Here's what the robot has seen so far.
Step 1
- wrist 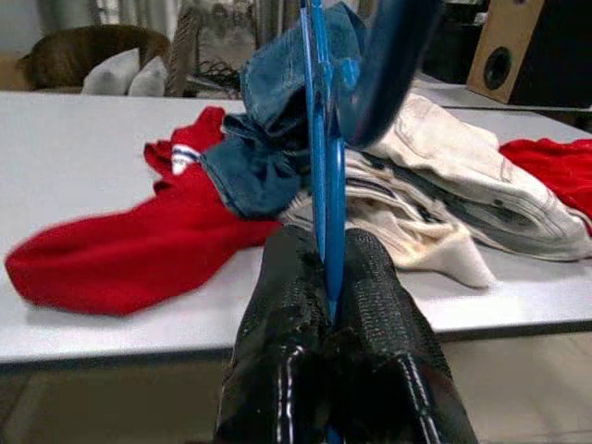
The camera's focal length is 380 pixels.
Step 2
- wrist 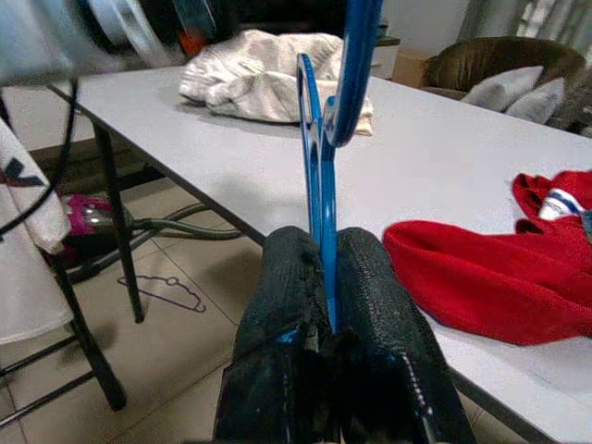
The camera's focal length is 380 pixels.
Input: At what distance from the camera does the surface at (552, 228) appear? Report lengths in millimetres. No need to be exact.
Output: About 330 mm.
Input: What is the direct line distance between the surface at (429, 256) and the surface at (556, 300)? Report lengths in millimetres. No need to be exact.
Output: Approximately 86 mm.
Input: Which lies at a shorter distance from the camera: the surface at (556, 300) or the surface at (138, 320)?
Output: Should be the surface at (556, 300).
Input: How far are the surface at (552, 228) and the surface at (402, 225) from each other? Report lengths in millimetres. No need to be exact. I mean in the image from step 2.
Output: Best guess: 137 mm.
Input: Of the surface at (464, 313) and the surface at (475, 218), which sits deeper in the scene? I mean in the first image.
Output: The surface at (475, 218) is deeper.
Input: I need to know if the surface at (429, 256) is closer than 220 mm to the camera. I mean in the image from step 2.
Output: no
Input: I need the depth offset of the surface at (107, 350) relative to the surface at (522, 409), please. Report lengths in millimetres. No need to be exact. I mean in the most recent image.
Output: By about 705 mm.
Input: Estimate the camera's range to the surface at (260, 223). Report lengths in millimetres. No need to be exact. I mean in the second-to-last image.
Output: The depth is 329 mm.
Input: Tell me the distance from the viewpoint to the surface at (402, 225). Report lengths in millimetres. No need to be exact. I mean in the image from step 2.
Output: Its depth is about 319 mm.
